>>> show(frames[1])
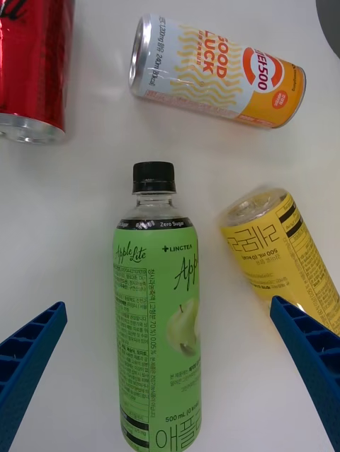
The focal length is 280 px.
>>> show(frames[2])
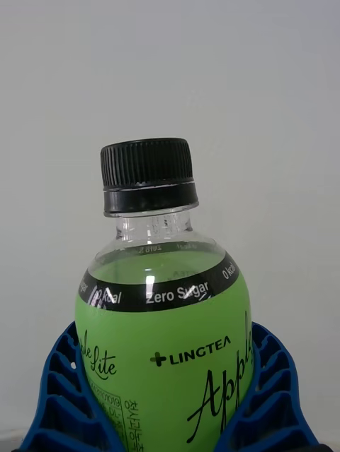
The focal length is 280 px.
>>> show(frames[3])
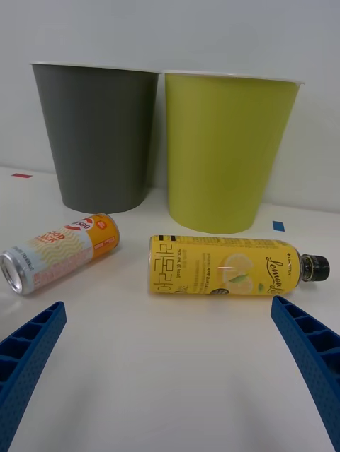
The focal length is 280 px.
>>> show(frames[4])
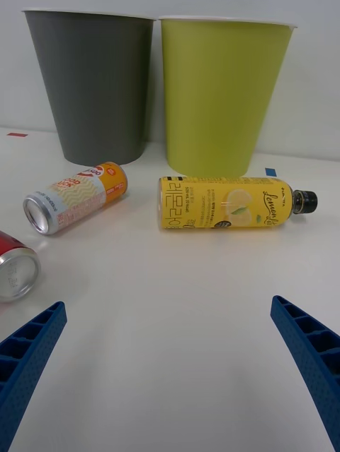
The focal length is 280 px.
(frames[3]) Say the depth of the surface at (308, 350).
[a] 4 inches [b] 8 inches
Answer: a
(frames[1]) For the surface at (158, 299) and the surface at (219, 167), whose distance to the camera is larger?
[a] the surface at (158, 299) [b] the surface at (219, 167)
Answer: b
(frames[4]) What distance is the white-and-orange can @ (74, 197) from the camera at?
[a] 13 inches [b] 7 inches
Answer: a
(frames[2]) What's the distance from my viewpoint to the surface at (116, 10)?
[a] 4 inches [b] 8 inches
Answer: b
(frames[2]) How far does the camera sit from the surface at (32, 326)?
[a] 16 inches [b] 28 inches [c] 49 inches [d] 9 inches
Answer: d
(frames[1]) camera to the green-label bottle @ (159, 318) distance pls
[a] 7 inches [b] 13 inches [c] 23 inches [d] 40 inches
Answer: a
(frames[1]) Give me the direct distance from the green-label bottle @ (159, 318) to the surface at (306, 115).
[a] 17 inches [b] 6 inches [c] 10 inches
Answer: c
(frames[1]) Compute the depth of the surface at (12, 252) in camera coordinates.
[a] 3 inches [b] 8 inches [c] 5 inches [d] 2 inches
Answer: b
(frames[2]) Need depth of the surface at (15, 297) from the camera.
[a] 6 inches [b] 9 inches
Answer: b
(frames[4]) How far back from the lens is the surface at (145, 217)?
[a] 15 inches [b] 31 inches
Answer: a
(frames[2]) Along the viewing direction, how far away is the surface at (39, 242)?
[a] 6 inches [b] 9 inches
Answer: b
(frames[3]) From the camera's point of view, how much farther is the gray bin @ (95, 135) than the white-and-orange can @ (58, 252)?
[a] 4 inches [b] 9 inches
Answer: a
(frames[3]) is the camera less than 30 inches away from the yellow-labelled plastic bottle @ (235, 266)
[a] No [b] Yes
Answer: b
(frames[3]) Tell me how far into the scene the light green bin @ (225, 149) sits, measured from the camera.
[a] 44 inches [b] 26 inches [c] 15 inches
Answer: c
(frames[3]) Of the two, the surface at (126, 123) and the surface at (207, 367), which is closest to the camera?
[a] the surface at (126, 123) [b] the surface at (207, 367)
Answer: b
